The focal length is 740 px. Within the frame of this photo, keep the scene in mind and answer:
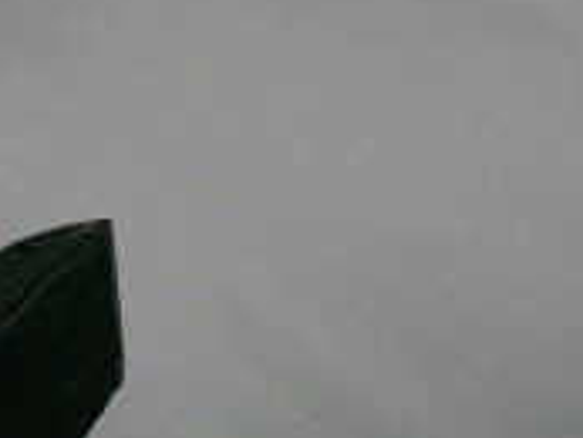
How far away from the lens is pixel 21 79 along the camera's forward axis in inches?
12.70

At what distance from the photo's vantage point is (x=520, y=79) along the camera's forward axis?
0.859 feet

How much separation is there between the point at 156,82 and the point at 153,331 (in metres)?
0.124

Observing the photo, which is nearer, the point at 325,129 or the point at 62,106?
the point at 325,129

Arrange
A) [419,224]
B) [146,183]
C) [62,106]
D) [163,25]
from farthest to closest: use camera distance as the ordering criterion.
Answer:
[163,25] > [62,106] > [146,183] > [419,224]

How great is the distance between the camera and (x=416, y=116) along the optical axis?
0.259m

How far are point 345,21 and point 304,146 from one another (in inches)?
3.17

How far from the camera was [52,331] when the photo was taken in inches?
3.00

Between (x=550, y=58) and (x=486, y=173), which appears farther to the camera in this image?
(x=550, y=58)

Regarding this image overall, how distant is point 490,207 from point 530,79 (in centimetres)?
6.8

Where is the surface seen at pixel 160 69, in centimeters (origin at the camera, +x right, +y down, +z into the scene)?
(-5.3, -6.2, 30.9)

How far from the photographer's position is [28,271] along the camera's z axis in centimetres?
7.8

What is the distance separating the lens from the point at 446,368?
18.7cm

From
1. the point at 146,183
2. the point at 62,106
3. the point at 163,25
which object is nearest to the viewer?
the point at 146,183

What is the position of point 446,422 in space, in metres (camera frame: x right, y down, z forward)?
(0.038, 0.050, 0.177)

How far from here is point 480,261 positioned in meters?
0.208

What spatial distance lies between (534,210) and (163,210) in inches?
4.72

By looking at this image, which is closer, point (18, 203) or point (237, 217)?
point (237, 217)

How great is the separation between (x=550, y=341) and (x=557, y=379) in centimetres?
1.1

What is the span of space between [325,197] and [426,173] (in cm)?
3.4

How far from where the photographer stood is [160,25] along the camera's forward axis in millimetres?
335

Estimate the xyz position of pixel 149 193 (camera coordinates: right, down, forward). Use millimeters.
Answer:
(-47, -9, 257)

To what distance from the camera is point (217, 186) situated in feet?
0.827
